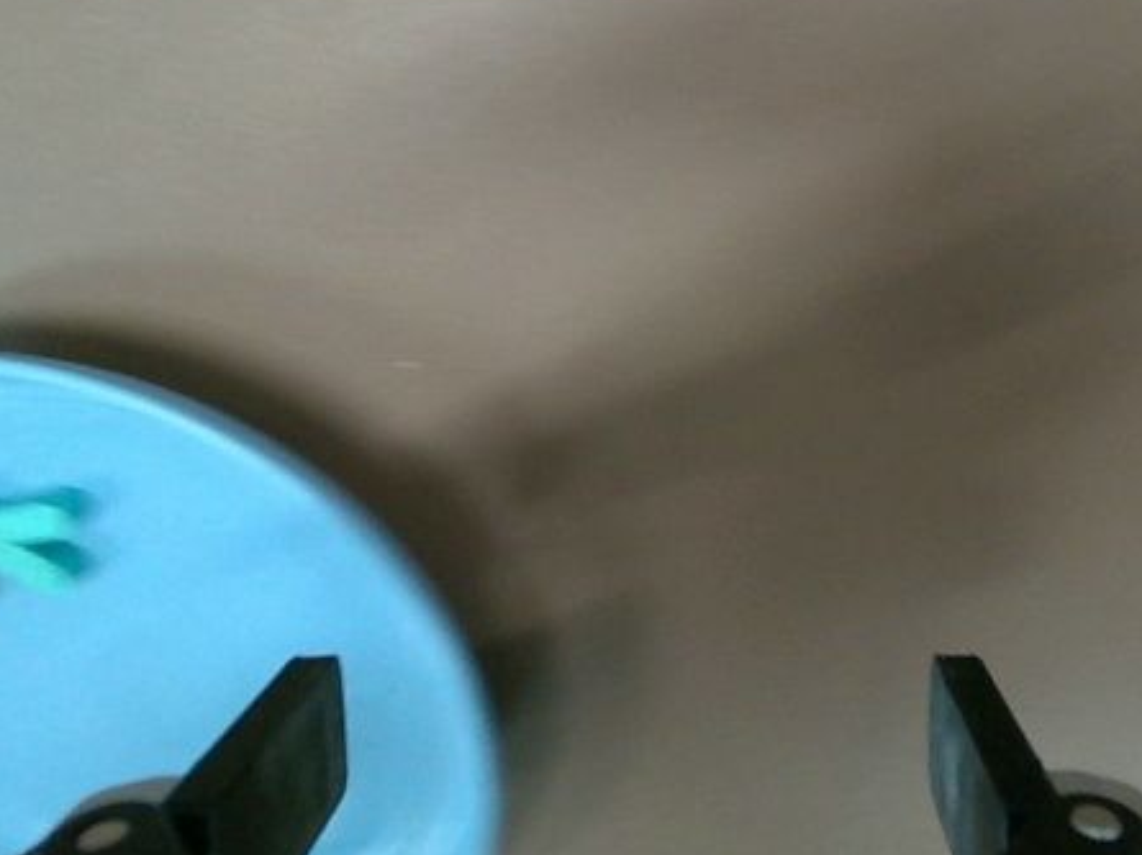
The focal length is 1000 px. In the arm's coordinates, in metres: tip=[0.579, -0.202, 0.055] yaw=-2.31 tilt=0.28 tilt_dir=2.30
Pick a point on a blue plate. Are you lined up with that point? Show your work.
Blue plate: pixel (229, 566)
Spot straight below the gripper: (663, 488)
Offset right in the image ≈ -0.097 m
Offset up in the image ≈ -0.015 m
Image right, in the arm's axes = (cos(yaw), sin(yaw)) = (cos(-2.31), sin(-2.31)) = (-0.674, -0.739)
Image up, in the arm's axes = (-sin(yaw), cos(yaw)) = (0.739, -0.674)
Move = offset right * image right + offset up * image up = -0.097 * (-0.674, -0.739) + (-0.015) * (0.739, -0.674) = (0.054, 0.082) m
Target = tip + move = (0.579, -0.202) + (0.054, 0.082) = (0.633, -0.120) m
Distance to move = sqrt(0.054^2 + 0.082^2) = 0.098 m
Lined up (within 0.02 m)? 0.098 >= 0.02, so no
